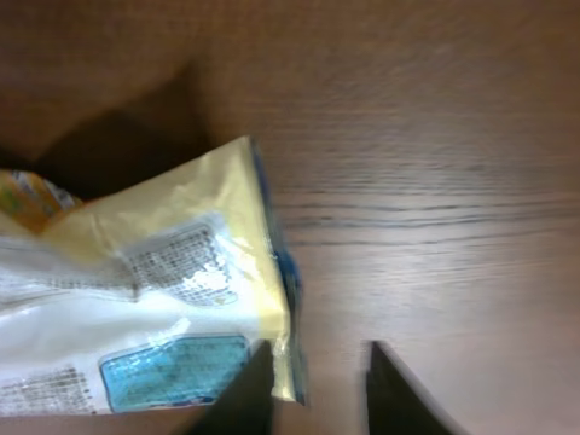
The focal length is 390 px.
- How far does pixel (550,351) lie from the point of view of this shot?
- approximately 0.26 m
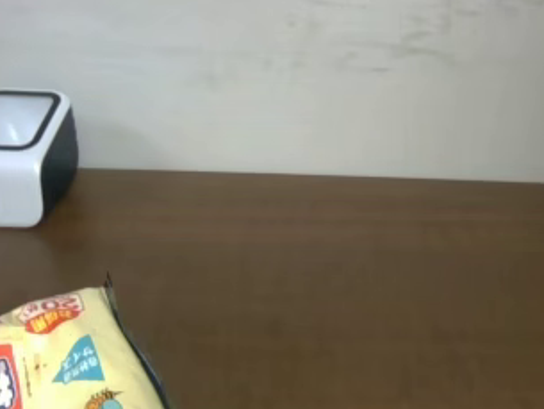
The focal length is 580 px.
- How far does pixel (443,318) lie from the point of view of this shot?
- approximately 0.40 m
